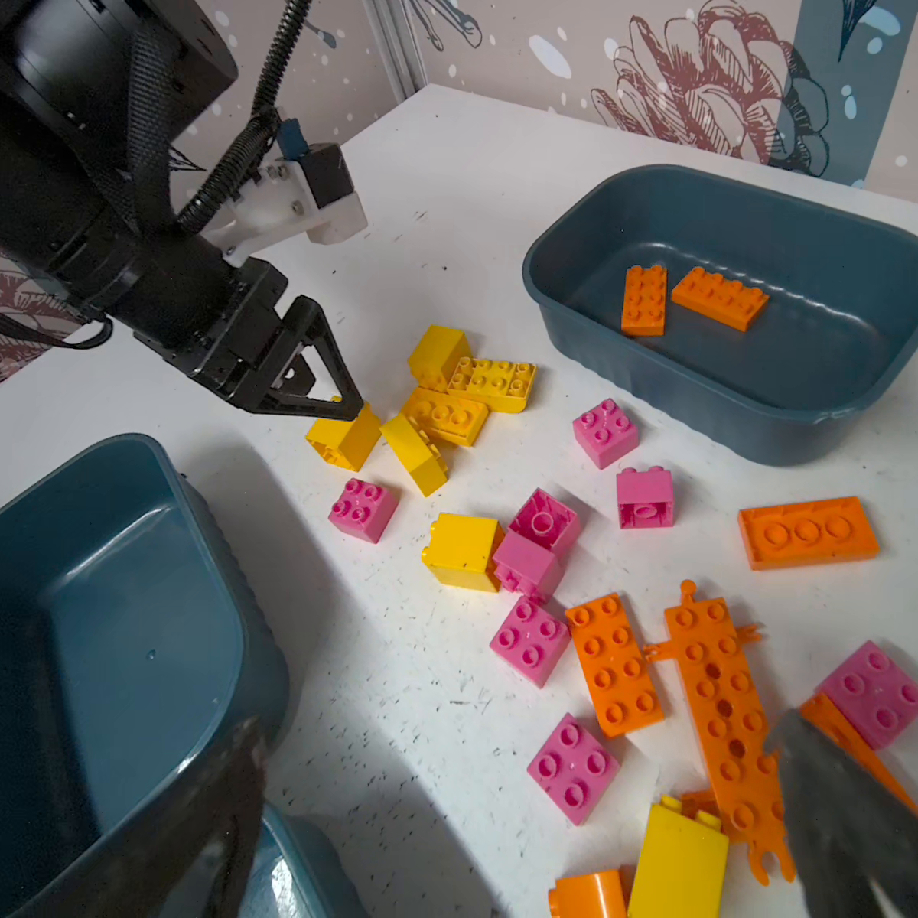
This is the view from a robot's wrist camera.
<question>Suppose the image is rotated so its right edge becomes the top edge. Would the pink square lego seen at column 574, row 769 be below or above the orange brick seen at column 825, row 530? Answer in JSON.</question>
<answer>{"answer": "below"}</answer>
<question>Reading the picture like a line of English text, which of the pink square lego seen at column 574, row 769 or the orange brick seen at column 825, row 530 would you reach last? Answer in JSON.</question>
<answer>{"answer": "the orange brick"}</answer>
